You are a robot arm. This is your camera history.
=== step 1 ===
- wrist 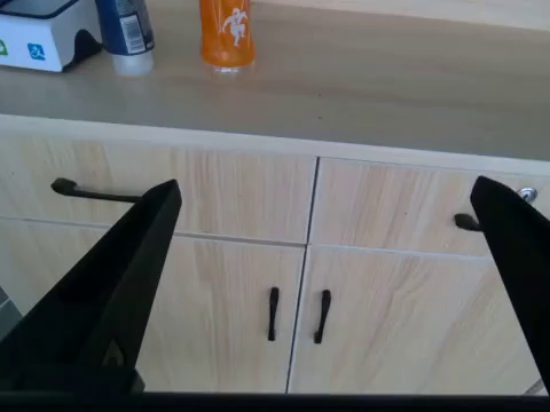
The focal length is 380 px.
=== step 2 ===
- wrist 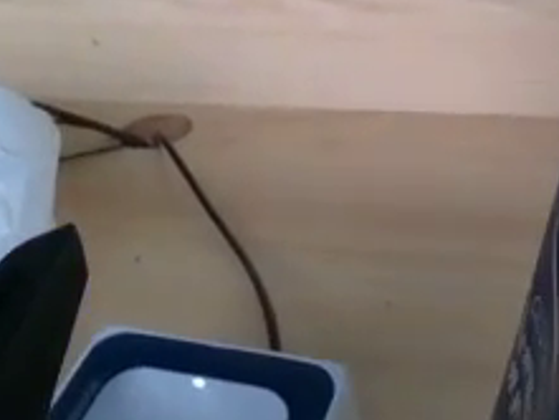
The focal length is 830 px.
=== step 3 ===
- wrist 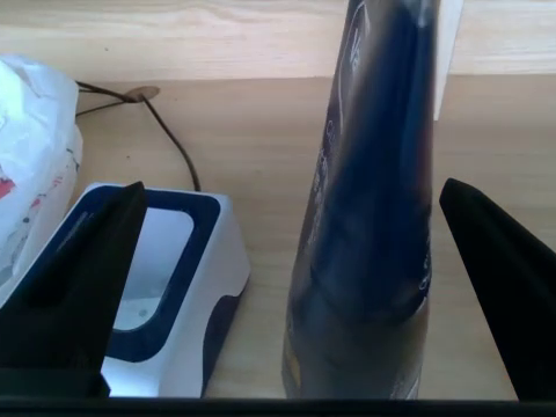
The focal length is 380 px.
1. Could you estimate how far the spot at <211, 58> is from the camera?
Roughly 47.3 centimetres from the viewpoint.
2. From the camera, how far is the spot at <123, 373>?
About 14.7 centimetres.
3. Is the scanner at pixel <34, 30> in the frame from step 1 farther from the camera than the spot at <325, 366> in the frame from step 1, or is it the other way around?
Farther: the spot at <325, 366> in the frame from step 1
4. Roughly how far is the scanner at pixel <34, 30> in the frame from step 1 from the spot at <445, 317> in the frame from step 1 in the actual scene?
The distance is about 68.2 centimetres.
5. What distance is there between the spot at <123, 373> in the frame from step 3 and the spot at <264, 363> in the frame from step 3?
About 8.3 centimetres.
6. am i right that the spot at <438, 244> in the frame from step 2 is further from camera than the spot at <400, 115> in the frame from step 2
Nope
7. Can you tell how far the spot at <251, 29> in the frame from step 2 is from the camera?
Around 54.6 centimetres.
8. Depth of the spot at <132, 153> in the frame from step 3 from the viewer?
Close to 37.9 centimetres.
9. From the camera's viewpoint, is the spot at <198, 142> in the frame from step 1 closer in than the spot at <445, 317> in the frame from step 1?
Yep
